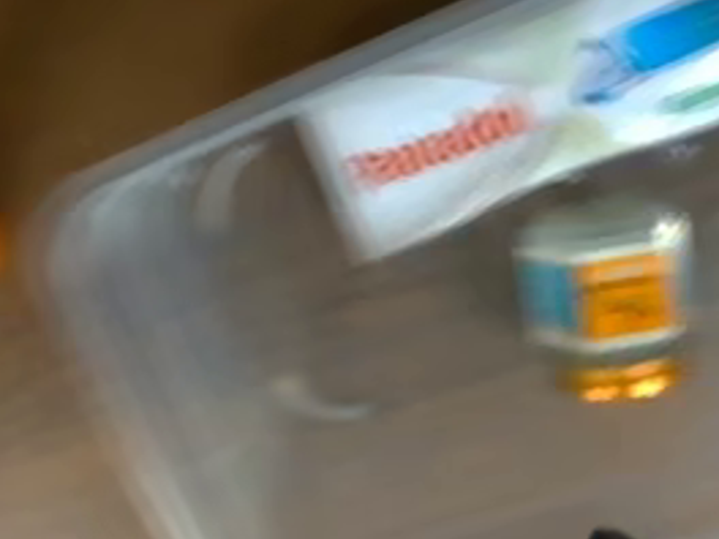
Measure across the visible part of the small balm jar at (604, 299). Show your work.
True span ~ 4.4 cm
Edge pixels: (524, 299), (687, 299)
Span in the image = 687 - 524 = 163 px
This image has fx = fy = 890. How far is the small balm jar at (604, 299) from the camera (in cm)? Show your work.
Depth = focal length * true span / span in the image = 890 * 4.4 / 163 = 24.0 cm
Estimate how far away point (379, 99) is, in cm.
24.3
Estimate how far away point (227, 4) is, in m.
0.28
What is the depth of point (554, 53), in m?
0.23
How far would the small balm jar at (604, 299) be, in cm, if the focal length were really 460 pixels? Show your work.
Depth = focal length * true span / span in the image = 460 * 4.4 / 163 = 12.4 cm
